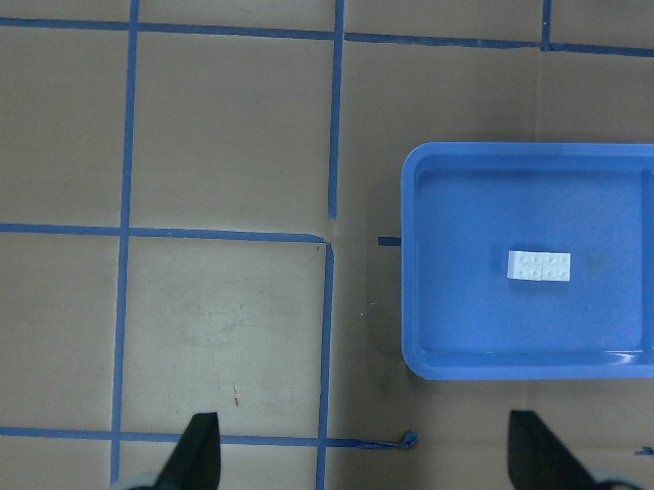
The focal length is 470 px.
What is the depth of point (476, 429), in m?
0.561
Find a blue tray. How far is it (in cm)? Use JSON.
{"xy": [480, 201], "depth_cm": 56.2}
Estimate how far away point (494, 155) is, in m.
0.534
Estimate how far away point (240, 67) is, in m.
0.560
